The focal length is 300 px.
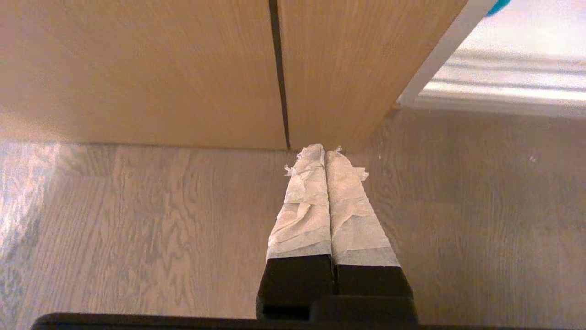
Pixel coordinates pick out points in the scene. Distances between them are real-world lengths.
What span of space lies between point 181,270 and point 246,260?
5.40 inches

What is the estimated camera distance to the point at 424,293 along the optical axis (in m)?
0.608

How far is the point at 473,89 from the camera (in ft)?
2.074

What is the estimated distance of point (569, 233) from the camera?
2.079ft

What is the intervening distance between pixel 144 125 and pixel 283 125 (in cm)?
25.5

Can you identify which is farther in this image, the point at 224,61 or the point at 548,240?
the point at 548,240

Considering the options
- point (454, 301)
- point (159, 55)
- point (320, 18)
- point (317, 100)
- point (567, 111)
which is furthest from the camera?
point (567, 111)

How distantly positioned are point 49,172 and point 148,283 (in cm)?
34.0

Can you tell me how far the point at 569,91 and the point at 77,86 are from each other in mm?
913

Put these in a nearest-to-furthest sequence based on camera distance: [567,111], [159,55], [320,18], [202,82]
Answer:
[320,18] < [159,55] < [202,82] < [567,111]

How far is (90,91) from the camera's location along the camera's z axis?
413mm

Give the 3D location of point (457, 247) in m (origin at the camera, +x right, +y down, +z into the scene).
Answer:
(0.348, 0.167, 0.628)

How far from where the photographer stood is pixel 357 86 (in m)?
0.368

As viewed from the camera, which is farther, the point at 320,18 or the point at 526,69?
the point at 526,69

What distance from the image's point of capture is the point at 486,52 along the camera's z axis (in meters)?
0.639

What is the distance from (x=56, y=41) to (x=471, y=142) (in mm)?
755

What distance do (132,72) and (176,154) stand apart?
32.9 cm

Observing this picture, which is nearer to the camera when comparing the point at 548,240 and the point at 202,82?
the point at 202,82

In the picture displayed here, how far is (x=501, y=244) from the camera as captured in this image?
629mm

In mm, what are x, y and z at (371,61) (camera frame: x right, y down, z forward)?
(84, -114, 317)

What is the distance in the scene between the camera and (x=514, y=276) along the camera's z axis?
61.6 cm

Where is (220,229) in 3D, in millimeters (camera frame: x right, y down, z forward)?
(-155, 130, 634)

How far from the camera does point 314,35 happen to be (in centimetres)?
28.1
